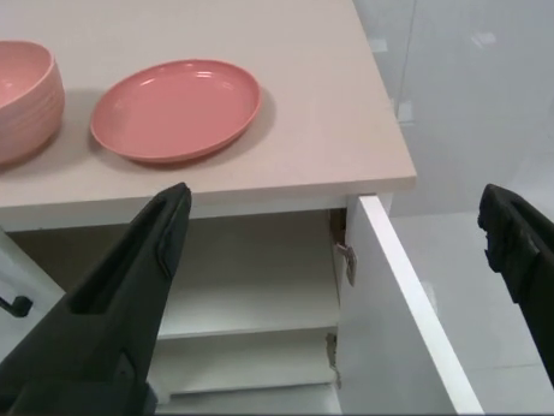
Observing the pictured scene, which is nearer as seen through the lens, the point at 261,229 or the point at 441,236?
the point at 261,229

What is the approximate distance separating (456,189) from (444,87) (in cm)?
39.1

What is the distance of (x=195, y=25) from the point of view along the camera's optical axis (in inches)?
20.15

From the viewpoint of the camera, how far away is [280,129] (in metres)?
0.390

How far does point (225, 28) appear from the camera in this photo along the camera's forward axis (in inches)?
19.71

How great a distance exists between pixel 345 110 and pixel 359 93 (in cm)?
3.1

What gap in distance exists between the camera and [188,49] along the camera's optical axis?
0.478 metres

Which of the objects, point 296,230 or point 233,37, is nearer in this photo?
point 233,37

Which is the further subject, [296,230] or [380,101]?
[296,230]

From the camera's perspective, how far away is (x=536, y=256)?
87 millimetres

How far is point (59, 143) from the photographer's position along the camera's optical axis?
0.409 metres

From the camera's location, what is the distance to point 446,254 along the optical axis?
1.103m

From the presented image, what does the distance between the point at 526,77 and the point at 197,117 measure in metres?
0.890

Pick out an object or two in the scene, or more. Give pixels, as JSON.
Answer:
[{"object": "cabinet door", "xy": [403, 308]}]

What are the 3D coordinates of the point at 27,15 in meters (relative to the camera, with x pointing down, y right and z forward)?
(-0.270, -0.348, 0.572)

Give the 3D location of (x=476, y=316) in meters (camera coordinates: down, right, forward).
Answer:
(0.286, 0.521, 0.984)

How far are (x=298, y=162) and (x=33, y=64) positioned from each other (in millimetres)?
286

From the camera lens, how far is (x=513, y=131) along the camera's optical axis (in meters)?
1.034
